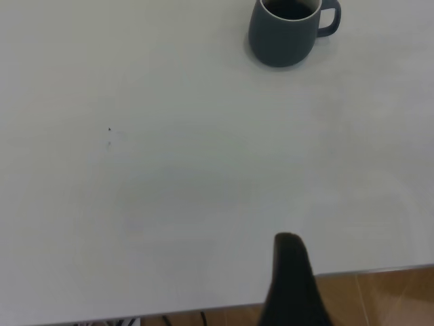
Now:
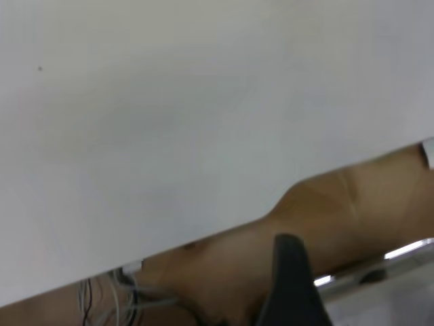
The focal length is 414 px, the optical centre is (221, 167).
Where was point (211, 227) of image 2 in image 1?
[222, 298]
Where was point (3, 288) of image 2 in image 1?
[12, 310]
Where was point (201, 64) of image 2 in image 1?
[246, 148]
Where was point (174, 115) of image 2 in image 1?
[212, 186]
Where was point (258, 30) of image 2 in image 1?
[302, 131]
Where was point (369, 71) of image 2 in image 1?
[400, 187]
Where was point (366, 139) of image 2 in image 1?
[389, 248]
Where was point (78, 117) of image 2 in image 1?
[128, 170]
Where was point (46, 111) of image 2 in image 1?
[102, 160]
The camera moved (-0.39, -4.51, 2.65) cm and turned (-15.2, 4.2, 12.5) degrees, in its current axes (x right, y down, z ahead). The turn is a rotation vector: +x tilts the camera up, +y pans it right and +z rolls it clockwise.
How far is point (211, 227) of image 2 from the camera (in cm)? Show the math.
Same point in image 1: (222, 298)
Lens distortion: small
With the camera's turn undone = (222, 298) rotated by (15.2, -4.2, -12.5) degrees = (208, 185)
Disparity in y = 185 - 227 = -42 px
Pixels from centre = 185 - 167 = 18 px
Depth = (focal length * move down - pixels from centre * move ahead) / disparity = (414 * (-4.51) - 18 * 2.65) / (-42) = (-1867.14 - 47.7) / (-42) = -1914.84 / (-42) = 45.6 cm
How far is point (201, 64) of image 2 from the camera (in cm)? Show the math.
Same point in image 1: (246, 148)
Lens distortion: small
With the camera's turn undone = (246, 148) rotated by (15.2, -4.2, -12.5) degrees = (199, 33)
Disparity in y = 33 - 64 = -31 px
Pixels from centre = 33 - 167 = -134 px
Depth = (focal length * move down - pixels from centre * move ahead) / disparity = (414 * (-4.51) - (-134) * 2.65) / (-31) = (-1867.14 - (-355.1)) / (-31) = -1512.04 / (-31) = 48.8 cm
